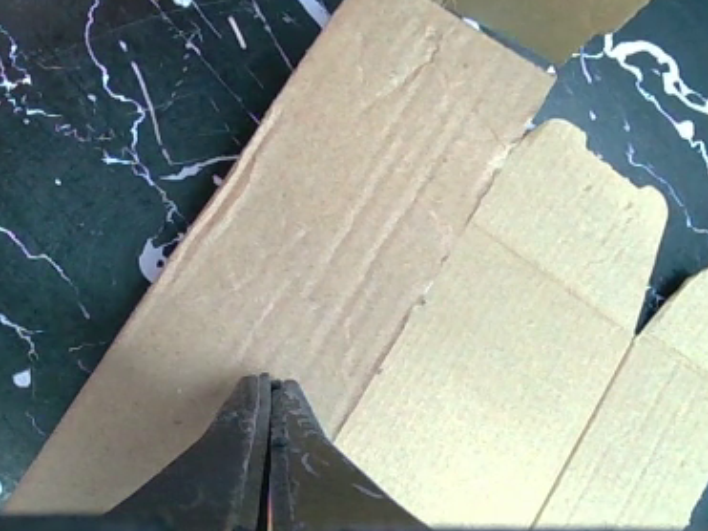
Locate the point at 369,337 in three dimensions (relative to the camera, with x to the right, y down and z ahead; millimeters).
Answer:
(3, 15, 157)

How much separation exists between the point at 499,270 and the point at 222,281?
137 mm

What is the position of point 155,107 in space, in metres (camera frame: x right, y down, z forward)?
(-0.066, -0.052, 0.244)

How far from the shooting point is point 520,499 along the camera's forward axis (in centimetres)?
26.0

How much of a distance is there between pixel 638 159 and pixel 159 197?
7.01 inches

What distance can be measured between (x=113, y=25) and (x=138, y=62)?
0.014m

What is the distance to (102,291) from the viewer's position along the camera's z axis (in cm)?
23.3

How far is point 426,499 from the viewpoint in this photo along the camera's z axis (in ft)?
0.823

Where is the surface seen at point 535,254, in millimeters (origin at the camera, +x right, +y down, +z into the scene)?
(63, -3, 272)

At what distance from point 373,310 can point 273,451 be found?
6.0 cm

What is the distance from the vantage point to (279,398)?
0.418 ft

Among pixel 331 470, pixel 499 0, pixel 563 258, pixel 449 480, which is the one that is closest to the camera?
pixel 331 470

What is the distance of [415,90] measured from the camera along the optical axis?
0.552 feet

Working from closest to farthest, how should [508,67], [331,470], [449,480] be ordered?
1. [331,470]
2. [508,67]
3. [449,480]

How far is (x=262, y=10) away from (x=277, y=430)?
7.32 inches

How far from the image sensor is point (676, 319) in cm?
28.4

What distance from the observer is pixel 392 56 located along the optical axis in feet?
0.553

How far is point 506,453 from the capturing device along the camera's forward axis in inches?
10.26

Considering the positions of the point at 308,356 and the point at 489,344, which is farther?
the point at 489,344

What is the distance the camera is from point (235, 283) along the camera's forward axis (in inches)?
6.09

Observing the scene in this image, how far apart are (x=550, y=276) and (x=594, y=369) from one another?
37mm

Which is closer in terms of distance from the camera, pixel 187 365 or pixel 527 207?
pixel 187 365
